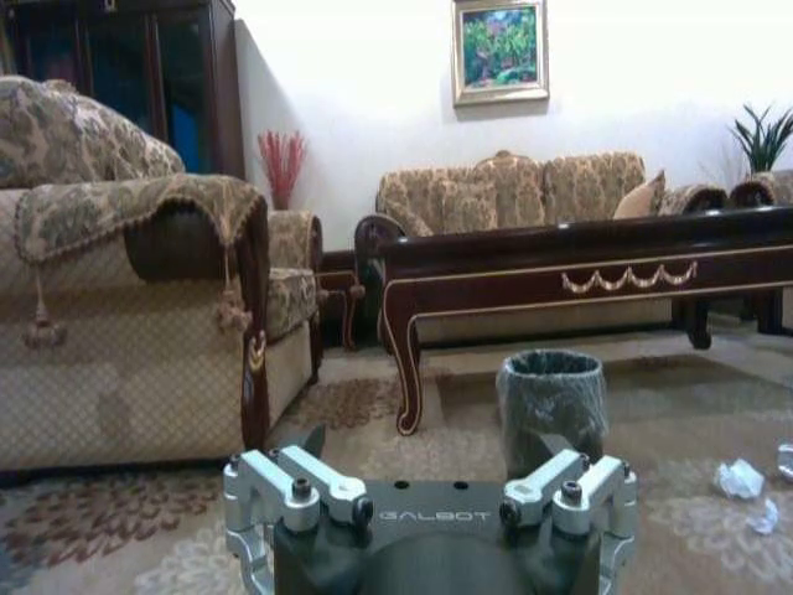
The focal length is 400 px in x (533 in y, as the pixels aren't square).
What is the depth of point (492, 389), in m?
1.712
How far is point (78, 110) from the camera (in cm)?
139.1
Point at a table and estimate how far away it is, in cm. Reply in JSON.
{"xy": [596, 267], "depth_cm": 132.6}
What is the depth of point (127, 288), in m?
1.125
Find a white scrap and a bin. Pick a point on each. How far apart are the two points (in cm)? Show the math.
White scrap: at (740, 477), depth ≈ 88.8 cm
Bin: at (553, 396), depth ≈ 82.2 cm
Offset in the image plane ≈ 47.5 cm
Depth offset = 88.8 − 82.2 = 6.6 cm
Distance = √(offset in the image plane² + depth offset²) = √(47.5² + 6.6²) = 48.0 cm
